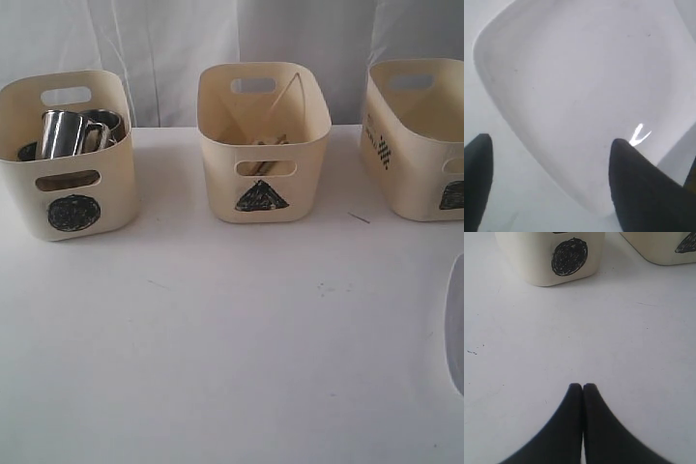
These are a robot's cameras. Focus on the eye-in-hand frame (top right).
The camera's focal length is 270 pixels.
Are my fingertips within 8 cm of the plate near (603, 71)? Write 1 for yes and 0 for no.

0

